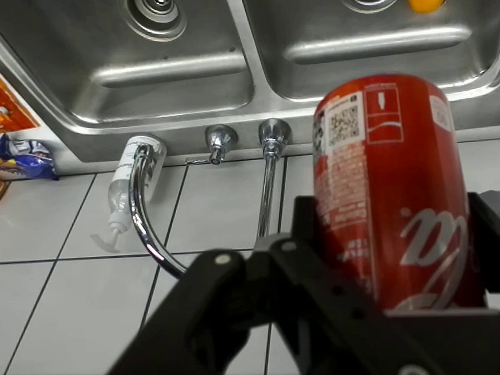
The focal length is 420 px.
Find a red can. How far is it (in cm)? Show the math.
Position in the image: (390, 190)
Edges: (317, 210), (464, 184)
Size in pixels = √((464 - 317)² + (210 - 184)²) = 149 px
Physical size ≈ 5.0 cm
Depth = focal length × physical size / size in pixels = 420 × 5.0 / 149 = 14.1 cm
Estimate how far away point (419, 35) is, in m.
0.717
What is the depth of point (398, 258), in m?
0.122
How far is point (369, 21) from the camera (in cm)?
71.0
